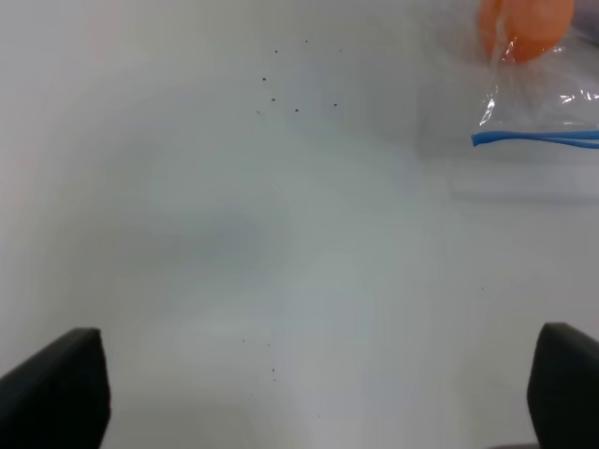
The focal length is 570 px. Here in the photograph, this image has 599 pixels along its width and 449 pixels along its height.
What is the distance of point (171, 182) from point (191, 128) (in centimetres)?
6.0

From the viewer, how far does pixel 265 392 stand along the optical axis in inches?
13.34

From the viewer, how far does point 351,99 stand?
492mm

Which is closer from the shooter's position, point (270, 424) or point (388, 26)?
point (270, 424)

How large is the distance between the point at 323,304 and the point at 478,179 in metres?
0.163

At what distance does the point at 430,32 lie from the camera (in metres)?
0.547

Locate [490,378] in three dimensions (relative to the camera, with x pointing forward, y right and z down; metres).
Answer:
(0.343, 0.111, 0.090)

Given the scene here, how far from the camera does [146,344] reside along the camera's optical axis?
0.358 metres

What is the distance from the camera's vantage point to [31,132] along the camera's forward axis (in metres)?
0.469

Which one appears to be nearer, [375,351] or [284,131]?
[375,351]

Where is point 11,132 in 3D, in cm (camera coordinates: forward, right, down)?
(46.9, -24.0, -7.8)

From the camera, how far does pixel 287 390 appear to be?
13.36 inches

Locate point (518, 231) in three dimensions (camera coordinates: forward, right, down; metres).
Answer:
(0.408, 0.153, 0.003)

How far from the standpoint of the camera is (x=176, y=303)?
0.375 m

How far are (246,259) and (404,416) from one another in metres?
0.147

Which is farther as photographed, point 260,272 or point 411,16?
point 411,16

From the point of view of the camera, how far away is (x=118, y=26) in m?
0.549

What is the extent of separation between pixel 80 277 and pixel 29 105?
18.8 centimetres

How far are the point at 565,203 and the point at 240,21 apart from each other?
341mm

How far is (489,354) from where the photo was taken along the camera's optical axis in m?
0.351

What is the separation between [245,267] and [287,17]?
290 mm
